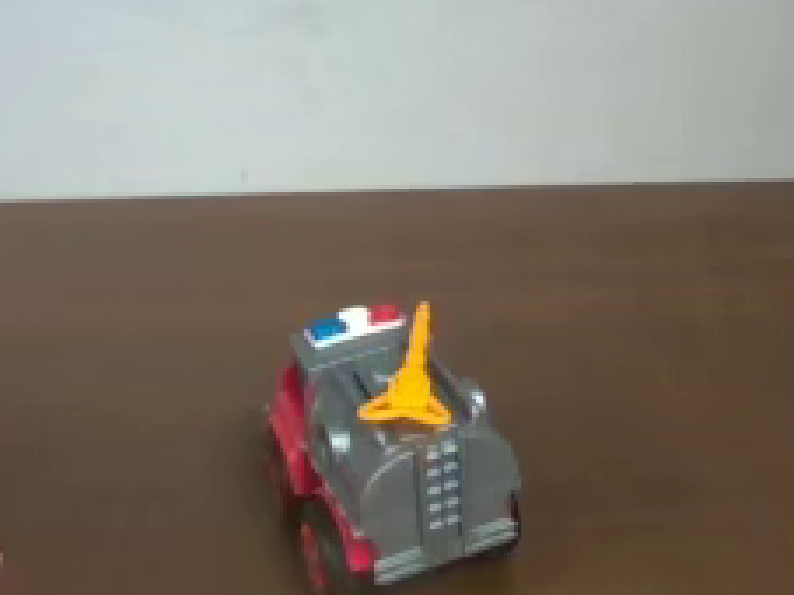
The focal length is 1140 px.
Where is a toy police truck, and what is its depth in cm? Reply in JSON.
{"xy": [393, 456], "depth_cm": 31.2}
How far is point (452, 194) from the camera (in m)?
0.622
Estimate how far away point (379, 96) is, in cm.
60.6
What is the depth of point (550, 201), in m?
0.611
